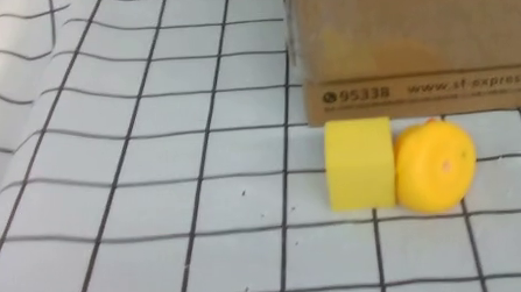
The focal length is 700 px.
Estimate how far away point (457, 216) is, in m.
0.376
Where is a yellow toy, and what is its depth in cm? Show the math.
Pixel: (359, 158)
Edge pixels: (357, 120), (363, 207)
Size in the image = √((363 − 357)² + (207 − 120)²) = 87 px
Real size ≈ 4.7 cm
Depth = focal length × real size ÷ size in the image = 700 × 4.7 ÷ 87 = 37.8 cm
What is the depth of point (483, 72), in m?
0.414
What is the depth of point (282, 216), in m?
0.381
